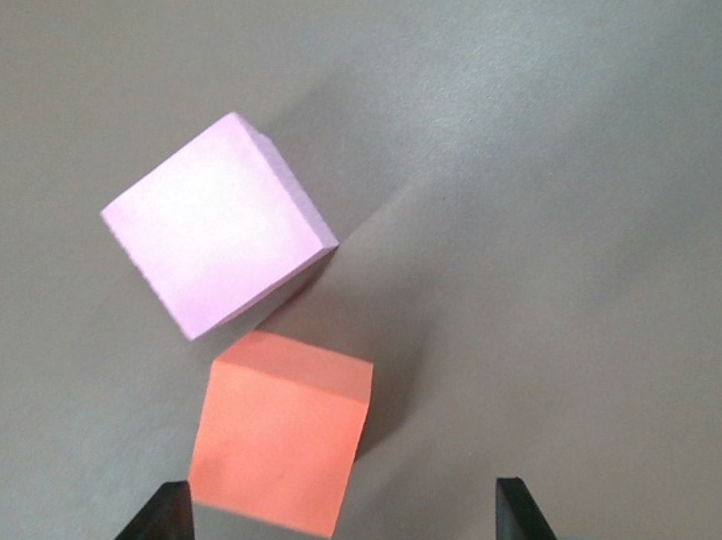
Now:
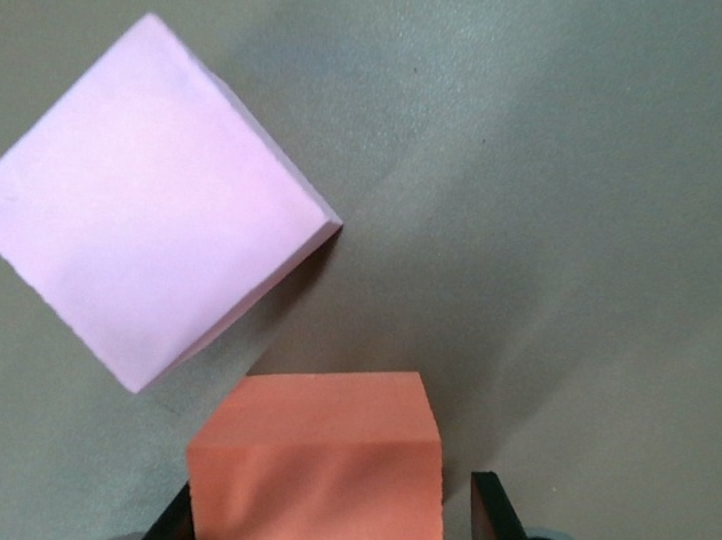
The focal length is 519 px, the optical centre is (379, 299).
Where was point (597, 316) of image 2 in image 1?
[512, 331]
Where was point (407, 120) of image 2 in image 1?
[392, 177]
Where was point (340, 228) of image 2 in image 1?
[337, 247]
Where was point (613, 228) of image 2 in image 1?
[529, 270]
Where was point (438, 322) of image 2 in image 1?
[398, 321]
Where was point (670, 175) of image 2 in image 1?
[574, 237]
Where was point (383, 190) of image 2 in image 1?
[370, 223]
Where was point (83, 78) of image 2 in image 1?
[187, 145]
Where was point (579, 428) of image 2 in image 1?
[492, 410]
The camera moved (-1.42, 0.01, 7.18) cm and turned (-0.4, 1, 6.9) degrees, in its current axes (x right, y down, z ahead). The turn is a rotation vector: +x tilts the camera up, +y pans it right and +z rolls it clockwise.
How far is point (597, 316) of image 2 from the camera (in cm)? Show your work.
Match in image 1: (512, 331)
Lens distortion: small
With the camera's turn undone = (512, 331) rotated by (0.4, -1, -6.9) degrees = (505, 312)
Shift in x = 505 − 597 = -92 px
Pixels from centre = 505 − 379 = 126 px
Depth = (focal length × move right − pixels from centre × move ahead) ÷ shift = (519 × (-1.42) − 126 × 7.18) ÷ (-92) = (-736.98 − 904.68) ÷ (-92) = -1641.66 ÷ (-92) = 17.8 cm
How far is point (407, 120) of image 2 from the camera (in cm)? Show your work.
Match in image 1: (392, 177)
Lens distortion: small
With the camera's turn undone = (392, 177) rotated by (0.4, -1, -6.9) degrees = (368, 173)
Shift in y = 173 − 120 = 53 px
Pixels from centre = 173 − 299 = -126 px
Depth = (focal length × move down − pixels from centre × move ahead) ÷ shift = (519 × 0.01 − (-126) × 7.18) ÷ 53 = (5.19 − (-904.68)) ÷ 53 = 909.87 ÷ 53 = 17.2 cm
